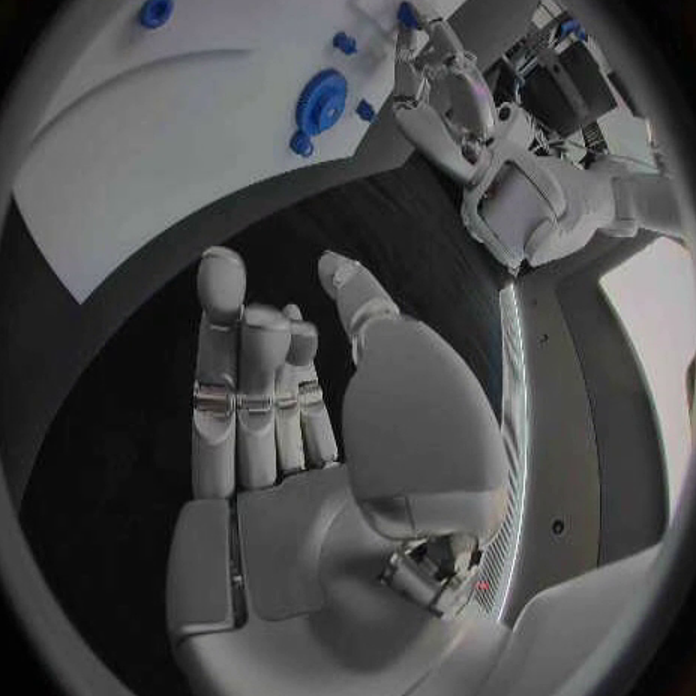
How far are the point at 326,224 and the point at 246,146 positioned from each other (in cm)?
68.4

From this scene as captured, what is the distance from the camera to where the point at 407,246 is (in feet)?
3.42

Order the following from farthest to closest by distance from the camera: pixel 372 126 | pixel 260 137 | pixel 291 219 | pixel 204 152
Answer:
pixel 291 219 > pixel 372 126 > pixel 260 137 > pixel 204 152

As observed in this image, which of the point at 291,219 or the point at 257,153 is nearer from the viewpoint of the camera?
the point at 257,153

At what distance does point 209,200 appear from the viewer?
0.14 m

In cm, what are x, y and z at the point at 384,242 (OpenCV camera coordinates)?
(18.3, -41.6, 93.6)

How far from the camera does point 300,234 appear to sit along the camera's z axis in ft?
2.25

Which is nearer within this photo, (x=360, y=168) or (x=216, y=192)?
(x=216, y=192)

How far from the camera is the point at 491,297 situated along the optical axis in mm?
1768

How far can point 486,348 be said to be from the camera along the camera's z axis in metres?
1.38

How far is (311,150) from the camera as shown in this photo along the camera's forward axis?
0.574 ft

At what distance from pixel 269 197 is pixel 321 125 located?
0.362 feet

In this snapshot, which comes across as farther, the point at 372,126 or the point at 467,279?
the point at 467,279

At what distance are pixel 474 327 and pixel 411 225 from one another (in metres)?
0.74

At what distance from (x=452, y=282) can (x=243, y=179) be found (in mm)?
1389

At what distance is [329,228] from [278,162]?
2.037ft

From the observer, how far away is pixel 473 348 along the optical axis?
1.23 metres

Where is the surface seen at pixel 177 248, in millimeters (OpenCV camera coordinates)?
(-173, -82, 152)

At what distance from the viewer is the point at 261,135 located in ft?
0.44

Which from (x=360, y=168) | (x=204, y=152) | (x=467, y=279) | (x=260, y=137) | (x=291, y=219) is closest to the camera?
(x=204, y=152)

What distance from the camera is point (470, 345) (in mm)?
1208

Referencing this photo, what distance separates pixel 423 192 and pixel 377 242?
0.94m

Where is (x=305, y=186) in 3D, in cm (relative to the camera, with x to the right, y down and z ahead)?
(-6.7, -20.9, 28.3)
